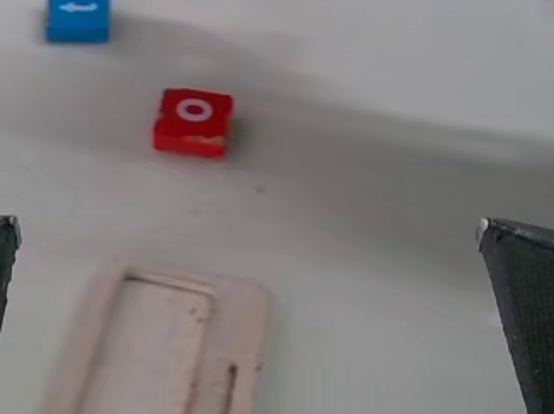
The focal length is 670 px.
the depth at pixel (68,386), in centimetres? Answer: 19.5 centimetres.
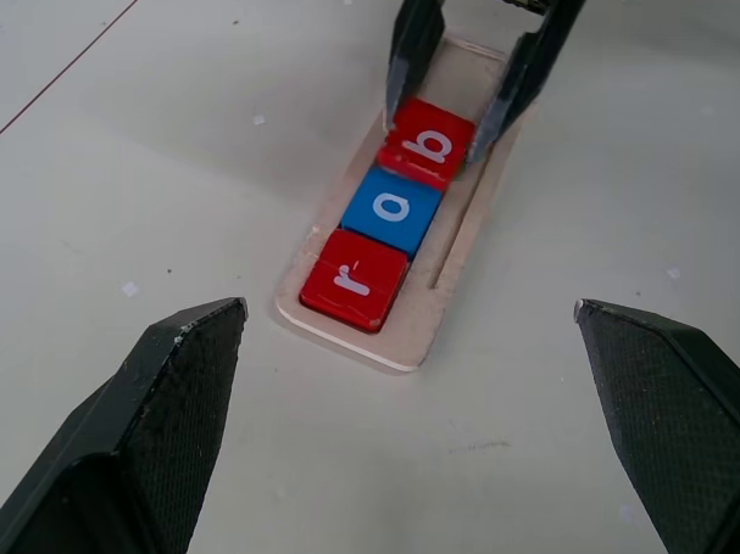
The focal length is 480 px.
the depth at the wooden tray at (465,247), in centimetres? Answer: 19.0 centimetres.
